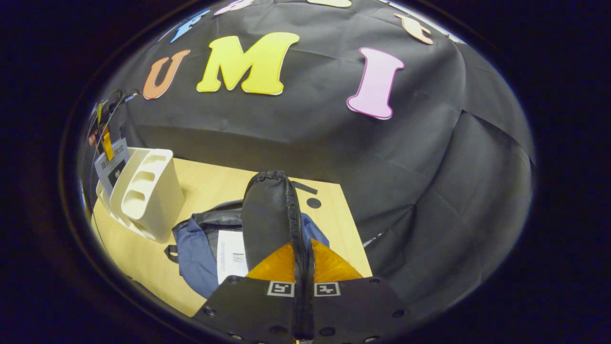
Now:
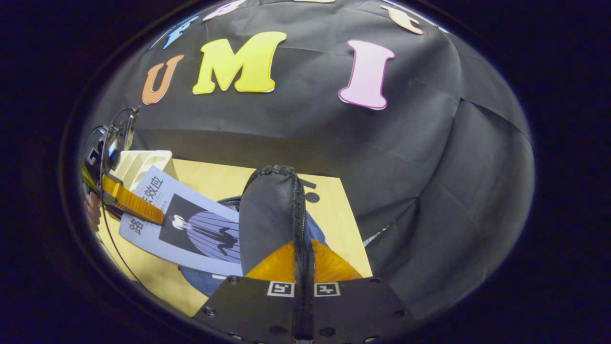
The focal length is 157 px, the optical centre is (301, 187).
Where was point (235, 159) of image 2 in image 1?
[237, 161]
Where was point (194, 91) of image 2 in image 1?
[199, 88]
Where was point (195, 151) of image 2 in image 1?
[195, 151]
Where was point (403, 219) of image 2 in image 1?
[399, 225]
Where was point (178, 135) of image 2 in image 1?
[179, 134]
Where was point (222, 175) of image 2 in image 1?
[223, 178]
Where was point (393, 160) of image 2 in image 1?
[393, 168]
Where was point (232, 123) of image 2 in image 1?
[236, 125]
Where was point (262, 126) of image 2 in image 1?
[267, 129]
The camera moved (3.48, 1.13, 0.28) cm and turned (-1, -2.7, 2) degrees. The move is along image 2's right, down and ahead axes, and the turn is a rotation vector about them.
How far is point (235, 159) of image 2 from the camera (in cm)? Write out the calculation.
Same point in image 1: (237, 161)
Lens distortion: too large to triangulate
Depth by eye: about 62.2 cm
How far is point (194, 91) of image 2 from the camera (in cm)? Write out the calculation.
Same point in image 1: (199, 88)
Lens distortion: too large to triangulate
Depth by eye: about 40.2 cm
